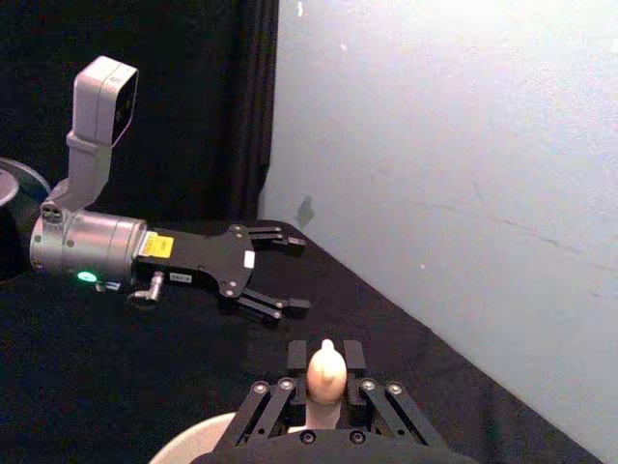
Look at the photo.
Let me know the depth of the dark curtain at 256,107. Measure in inches.
35.5 in from the camera.
How far does pixel 84,408 lie from the point of view of this shot? Measure in inches.
12.6 in, roughly.
Quick one: pixel 331,25 nearer the lens than pixel 23,443? Write 1 for yes and 0 for no.
0
Let me know whether pixel 540,347 is farther from the camera than 30 in. Write 1 for yes and 0 for no.
0
